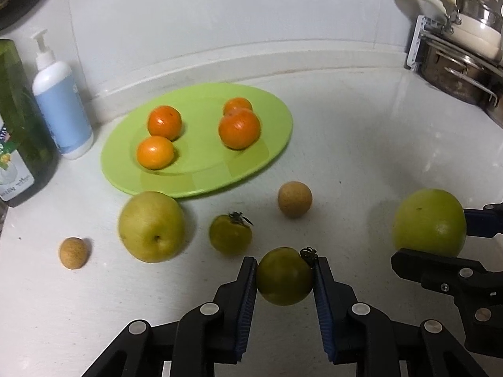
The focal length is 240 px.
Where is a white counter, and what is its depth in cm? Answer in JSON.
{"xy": [366, 155], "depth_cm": 25.4}
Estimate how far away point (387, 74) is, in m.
0.466
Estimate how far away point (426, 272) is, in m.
0.103
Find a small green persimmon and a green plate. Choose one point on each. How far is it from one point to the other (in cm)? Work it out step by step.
Small green persimmon: pixel (284, 276), depth ~ 10.5 cm
Green plate: pixel (275, 120), depth ~ 25.8 cm
Gap in the image plane ~ 12.4 cm
Depth gap = 25.8 - 10.5 = 15.3 cm
Total distance = sqrt(gap in the image plane**2 + depth gap**2) = sqrt(12.4**2 + 15.3**2) = 19.7 cm
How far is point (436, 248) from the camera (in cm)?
11.1
